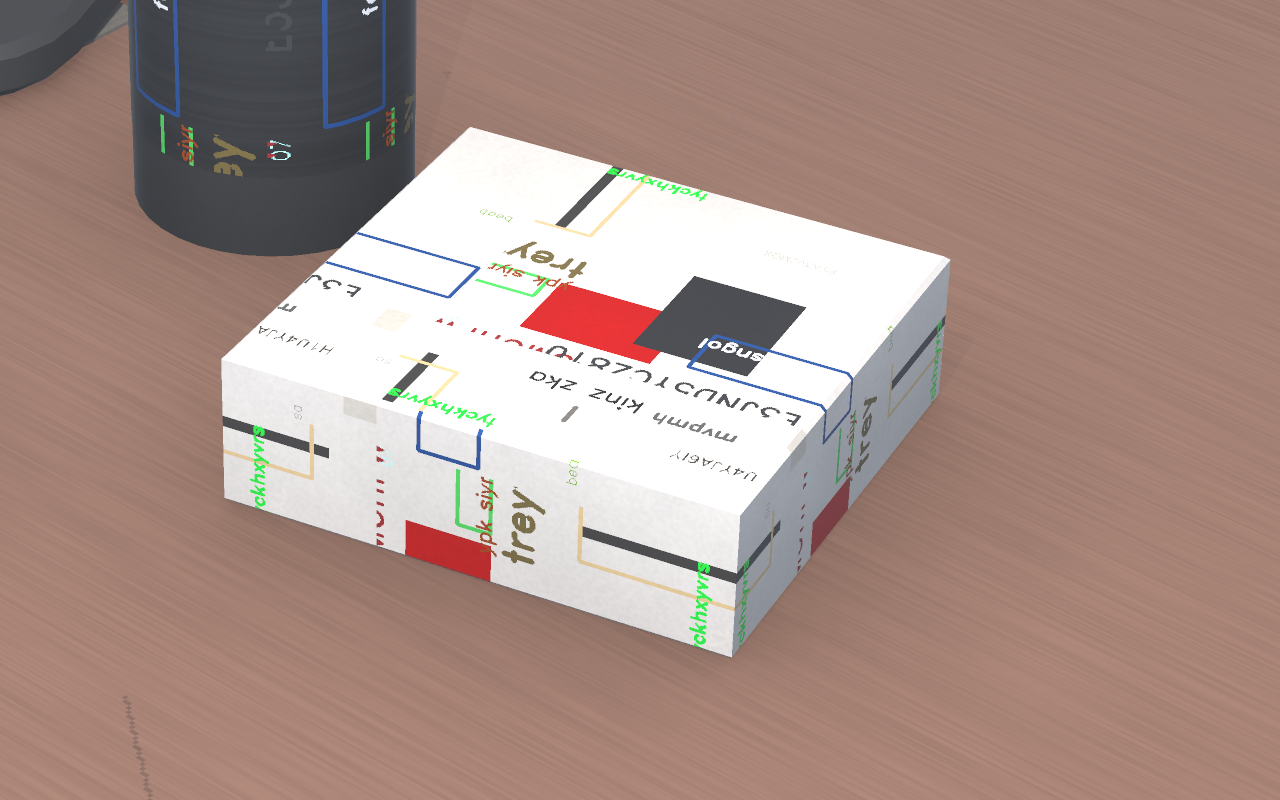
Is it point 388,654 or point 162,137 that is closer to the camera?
point 388,654

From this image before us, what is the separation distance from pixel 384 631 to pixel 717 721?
0.169ft

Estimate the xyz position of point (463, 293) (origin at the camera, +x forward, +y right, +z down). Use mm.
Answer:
(632, -27, -16)

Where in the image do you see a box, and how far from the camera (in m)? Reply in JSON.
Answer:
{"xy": [588, 386], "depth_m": 0.612}

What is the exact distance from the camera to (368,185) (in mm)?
690

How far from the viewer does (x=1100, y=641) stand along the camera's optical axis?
0.609 meters

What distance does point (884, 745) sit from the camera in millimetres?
586

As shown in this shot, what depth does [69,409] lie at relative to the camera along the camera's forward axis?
2.132 ft

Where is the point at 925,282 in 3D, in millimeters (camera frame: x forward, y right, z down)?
(640, 44, -18)

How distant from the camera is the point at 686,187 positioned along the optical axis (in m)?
0.661

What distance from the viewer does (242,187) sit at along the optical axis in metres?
0.683

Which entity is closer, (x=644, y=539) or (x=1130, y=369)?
(x=644, y=539)

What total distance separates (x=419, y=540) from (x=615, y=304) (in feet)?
0.156

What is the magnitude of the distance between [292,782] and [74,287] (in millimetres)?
134

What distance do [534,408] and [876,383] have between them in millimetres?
56

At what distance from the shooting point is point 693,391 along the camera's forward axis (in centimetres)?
61.2

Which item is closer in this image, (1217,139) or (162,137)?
(162,137)

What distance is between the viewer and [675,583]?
59.9 cm
